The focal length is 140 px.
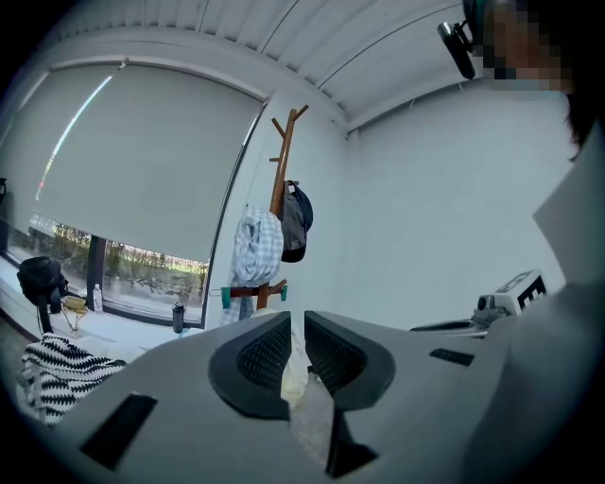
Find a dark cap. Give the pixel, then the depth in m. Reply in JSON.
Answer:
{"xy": [295, 222], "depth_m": 0.450}

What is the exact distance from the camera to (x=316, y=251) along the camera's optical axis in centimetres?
114.7

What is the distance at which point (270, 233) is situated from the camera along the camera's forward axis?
1.180 ft

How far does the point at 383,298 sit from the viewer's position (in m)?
0.938

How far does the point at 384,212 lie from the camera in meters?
1.075

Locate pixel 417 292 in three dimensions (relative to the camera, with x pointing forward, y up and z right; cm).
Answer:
(76.7, -32.7, 79.5)

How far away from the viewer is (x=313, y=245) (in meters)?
1.132

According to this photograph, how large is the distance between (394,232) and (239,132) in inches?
59.52

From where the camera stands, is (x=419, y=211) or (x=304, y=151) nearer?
(x=419, y=211)

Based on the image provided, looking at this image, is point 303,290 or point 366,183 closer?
point 303,290

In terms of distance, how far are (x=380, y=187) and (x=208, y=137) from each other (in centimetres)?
149.8

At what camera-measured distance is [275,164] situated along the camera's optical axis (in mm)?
966

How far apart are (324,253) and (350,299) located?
450mm

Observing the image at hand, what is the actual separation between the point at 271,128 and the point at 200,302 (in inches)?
58.07

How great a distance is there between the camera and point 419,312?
72.3 centimetres

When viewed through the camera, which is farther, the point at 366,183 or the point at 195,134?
the point at 366,183

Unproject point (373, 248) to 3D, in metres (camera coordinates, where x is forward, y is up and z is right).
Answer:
(1.087, -0.036, 0.616)

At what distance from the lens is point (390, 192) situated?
105.1cm

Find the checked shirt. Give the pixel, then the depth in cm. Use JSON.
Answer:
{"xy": [254, 249], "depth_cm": 33.3}
